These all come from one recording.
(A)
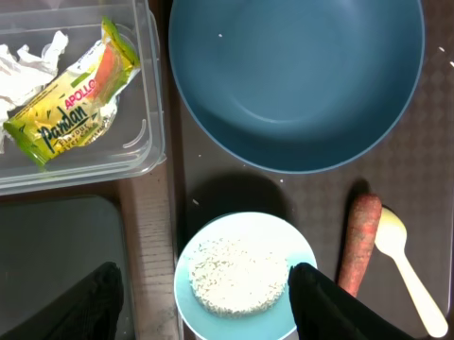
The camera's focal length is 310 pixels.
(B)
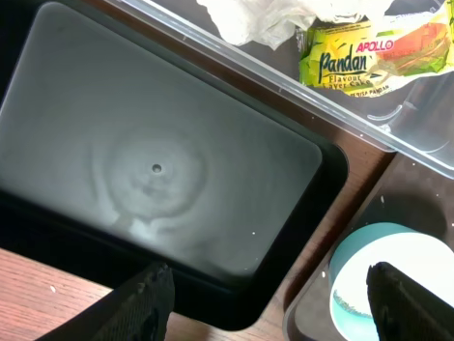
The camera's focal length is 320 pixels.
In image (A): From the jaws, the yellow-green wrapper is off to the left as seen in the photo.
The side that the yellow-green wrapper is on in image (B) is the right.
